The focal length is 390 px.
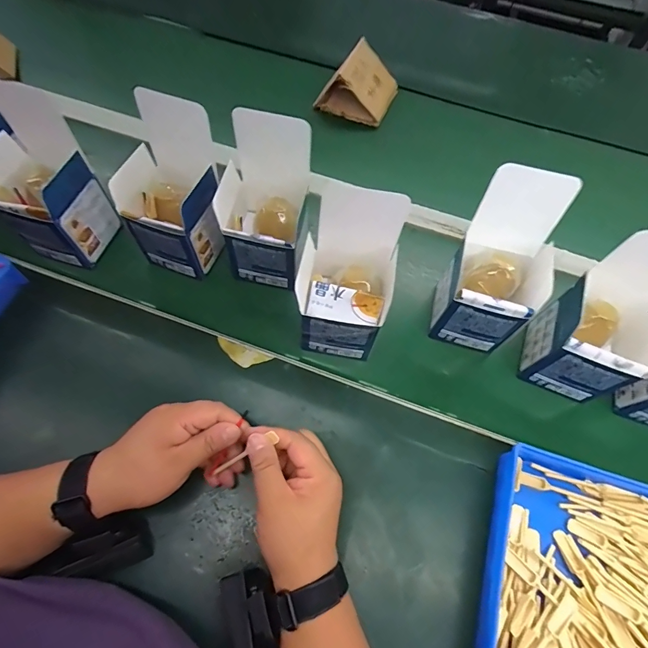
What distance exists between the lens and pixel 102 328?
1.494 feet

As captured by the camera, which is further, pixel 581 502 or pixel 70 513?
pixel 581 502

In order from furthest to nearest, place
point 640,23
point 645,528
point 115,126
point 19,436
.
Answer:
point 640,23 > point 115,126 > point 19,436 > point 645,528

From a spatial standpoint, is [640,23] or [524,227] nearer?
[524,227]

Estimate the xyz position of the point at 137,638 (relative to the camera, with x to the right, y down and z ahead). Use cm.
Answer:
(-13.0, 21.9, 26.9)

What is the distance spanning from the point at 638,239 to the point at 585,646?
358 mm

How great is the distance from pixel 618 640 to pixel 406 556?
0.18 m

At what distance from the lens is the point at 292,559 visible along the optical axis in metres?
0.30

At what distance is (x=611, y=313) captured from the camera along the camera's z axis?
0.39 m

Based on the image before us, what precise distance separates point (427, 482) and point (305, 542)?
0.16 meters

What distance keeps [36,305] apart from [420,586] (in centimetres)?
50.3

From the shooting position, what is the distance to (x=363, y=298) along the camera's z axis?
401 millimetres

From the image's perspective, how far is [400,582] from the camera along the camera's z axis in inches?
14.35

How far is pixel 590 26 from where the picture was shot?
79.43 inches

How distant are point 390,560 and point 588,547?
0.19 metres

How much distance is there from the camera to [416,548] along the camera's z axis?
380 mm

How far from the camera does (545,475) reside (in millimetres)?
396

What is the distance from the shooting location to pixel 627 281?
0.38 metres

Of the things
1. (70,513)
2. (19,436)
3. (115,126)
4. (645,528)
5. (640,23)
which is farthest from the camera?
(640,23)

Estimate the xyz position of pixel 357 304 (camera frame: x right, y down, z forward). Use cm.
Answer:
(3.6, -2.1, 40.5)

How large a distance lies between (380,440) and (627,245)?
11.81 inches

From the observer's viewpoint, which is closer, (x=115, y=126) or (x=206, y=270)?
(x=206, y=270)

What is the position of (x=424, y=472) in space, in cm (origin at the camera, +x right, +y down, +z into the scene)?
(10.6, 15.6, 40.7)
